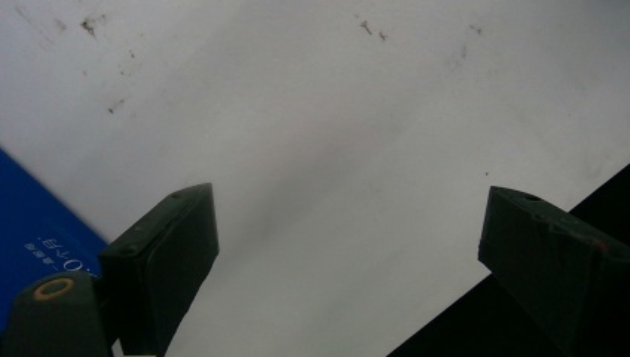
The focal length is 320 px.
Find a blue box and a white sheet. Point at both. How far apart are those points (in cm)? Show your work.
Blue box: at (36, 229), depth ≈ 15.2 cm
White sheet: at (297, 112), depth ≈ 17.6 cm
Difference in the image plane ≈ 13.8 cm
Depth difference = 17.6 - 15.2 = 2.4 cm
Straight-line distance = √(difference in the image plane² + depth difference²) = √(13.8² + 2.4²) = 14.0 cm
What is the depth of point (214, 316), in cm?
19.6
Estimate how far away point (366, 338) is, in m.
0.205
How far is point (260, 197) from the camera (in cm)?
18.4
